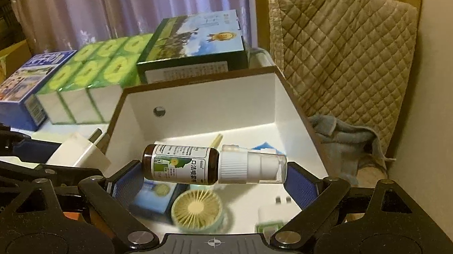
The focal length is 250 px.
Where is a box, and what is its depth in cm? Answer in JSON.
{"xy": [200, 44], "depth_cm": 45.9}
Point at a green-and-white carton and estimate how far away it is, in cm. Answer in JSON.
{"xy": [49, 97], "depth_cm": 48.0}
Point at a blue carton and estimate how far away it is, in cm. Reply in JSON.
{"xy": [13, 105], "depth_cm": 47.5}
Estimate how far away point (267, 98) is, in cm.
40.8
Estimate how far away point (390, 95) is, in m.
0.574
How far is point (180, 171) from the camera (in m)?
0.127
